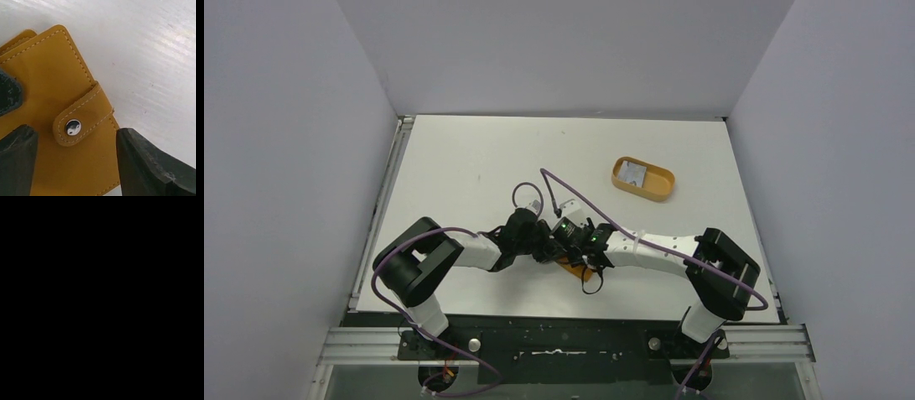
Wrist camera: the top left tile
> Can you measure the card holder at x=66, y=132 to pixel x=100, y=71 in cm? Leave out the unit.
4.5
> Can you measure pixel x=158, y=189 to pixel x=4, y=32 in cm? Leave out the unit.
12.2
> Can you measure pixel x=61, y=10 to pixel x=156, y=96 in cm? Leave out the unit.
8.4
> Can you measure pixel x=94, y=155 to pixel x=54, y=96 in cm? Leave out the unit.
4.4
